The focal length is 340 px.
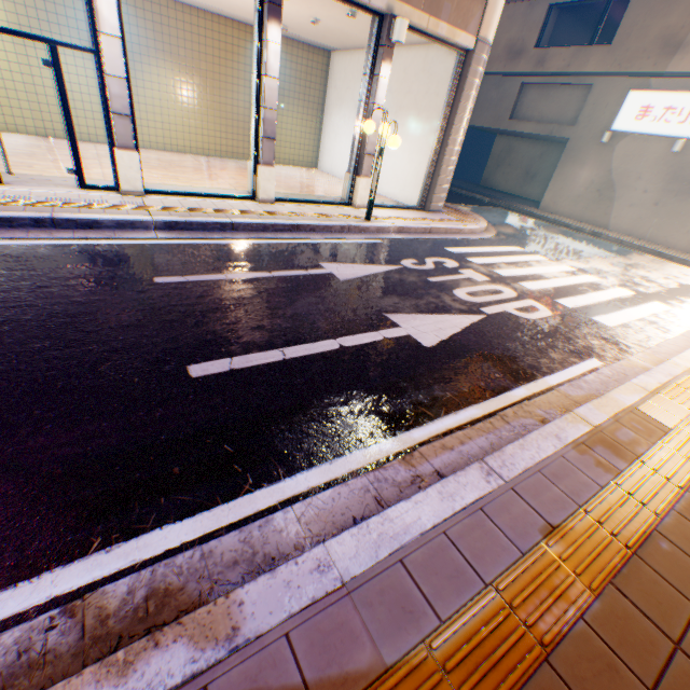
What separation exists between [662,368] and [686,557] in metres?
3.21

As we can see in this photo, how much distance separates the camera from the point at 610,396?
370 centimetres

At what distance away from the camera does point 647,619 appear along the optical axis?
6.05 ft

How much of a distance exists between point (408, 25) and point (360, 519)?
10.9 meters

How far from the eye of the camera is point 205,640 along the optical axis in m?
1.46

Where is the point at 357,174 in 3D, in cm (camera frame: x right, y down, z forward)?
(35, -484, 977)

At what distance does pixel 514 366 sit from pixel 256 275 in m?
3.87

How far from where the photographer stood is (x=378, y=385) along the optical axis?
138 inches

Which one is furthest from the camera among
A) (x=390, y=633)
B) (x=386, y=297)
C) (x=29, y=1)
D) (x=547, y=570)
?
(x=29, y=1)

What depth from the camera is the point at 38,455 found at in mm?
2260

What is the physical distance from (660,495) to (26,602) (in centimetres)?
401

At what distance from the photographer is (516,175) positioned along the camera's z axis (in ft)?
76.3

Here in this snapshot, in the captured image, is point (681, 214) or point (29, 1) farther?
point (681, 214)

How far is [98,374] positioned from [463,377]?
3.58 metres

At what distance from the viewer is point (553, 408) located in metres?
3.67

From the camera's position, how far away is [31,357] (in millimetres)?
3008

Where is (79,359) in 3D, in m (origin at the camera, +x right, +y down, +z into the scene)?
(-2.38, 0.13, 3.09)

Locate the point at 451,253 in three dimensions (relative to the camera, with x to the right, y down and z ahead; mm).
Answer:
(2592, -2224, 8422)

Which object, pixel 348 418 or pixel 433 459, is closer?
pixel 433 459

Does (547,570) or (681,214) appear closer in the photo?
(547,570)

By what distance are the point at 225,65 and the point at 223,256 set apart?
11361 millimetres

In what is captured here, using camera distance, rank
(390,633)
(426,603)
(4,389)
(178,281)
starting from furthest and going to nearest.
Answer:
(178,281), (4,389), (426,603), (390,633)

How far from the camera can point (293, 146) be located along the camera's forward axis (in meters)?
15.3
